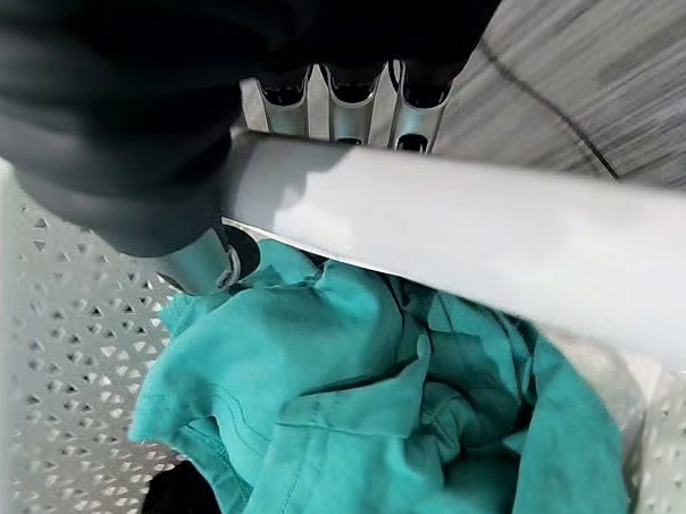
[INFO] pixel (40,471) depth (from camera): 6 inches
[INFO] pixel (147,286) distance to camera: 7 inches
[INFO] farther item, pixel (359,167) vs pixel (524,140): pixel (524,140)
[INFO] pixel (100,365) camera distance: 7 inches
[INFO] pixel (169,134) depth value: 2 inches
